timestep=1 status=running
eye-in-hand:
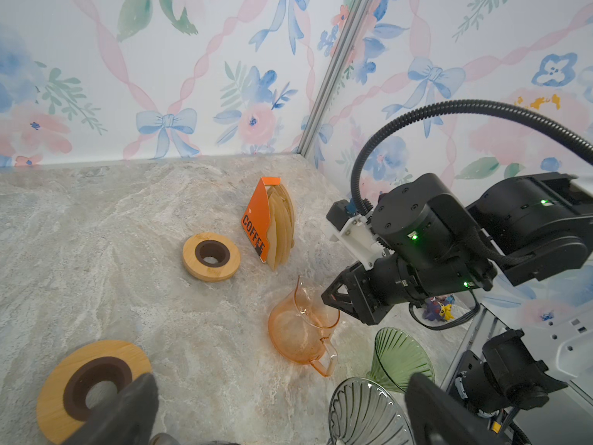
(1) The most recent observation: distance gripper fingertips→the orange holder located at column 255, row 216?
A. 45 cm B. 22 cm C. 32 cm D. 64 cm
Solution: A. 45 cm
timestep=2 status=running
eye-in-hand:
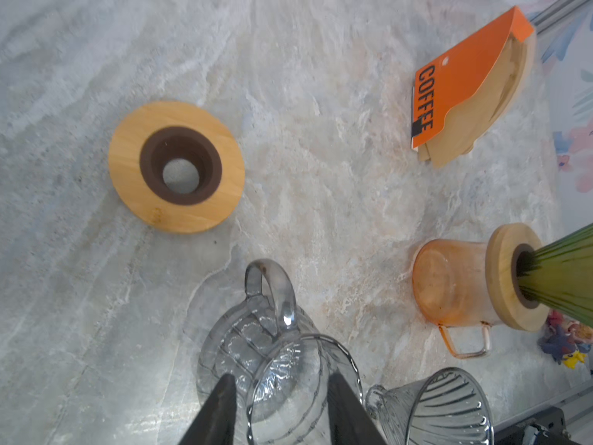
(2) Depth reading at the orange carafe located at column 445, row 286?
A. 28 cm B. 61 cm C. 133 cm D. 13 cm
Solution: A. 28 cm
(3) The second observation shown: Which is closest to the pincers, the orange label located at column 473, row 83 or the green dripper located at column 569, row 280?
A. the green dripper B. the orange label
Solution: A. the green dripper
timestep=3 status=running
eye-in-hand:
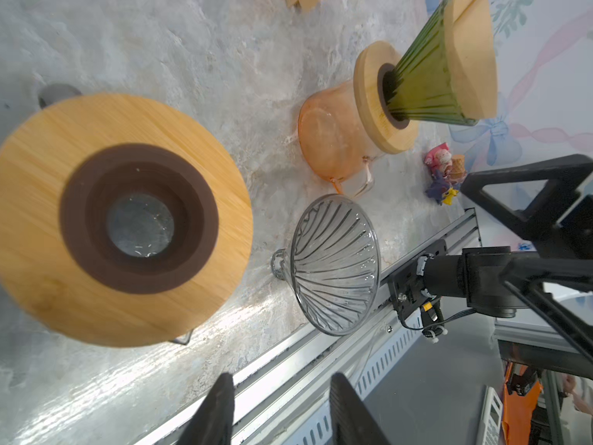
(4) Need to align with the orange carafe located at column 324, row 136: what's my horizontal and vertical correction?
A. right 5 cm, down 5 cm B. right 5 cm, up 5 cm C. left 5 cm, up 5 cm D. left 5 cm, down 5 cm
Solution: B. right 5 cm, up 5 cm
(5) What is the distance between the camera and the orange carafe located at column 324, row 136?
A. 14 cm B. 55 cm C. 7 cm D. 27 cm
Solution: D. 27 cm
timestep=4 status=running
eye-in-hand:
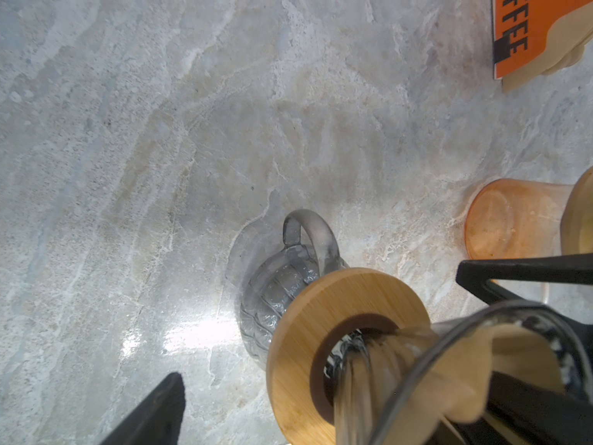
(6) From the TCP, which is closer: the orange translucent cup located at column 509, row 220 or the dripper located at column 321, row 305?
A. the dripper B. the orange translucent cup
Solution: A. the dripper
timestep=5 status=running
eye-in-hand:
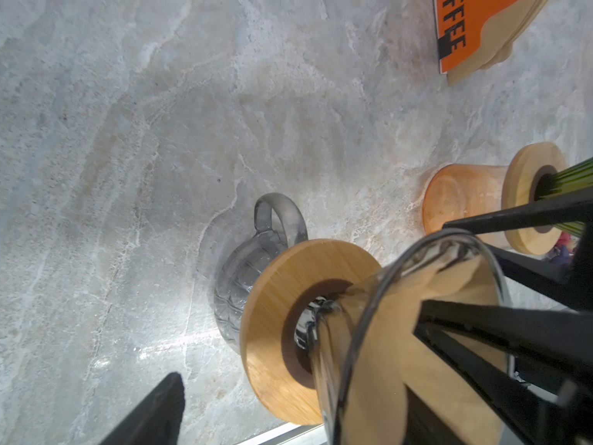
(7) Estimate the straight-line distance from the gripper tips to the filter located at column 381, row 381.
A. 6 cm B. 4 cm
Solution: B. 4 cm
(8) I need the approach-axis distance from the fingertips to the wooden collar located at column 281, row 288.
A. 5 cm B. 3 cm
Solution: A. 5 cm
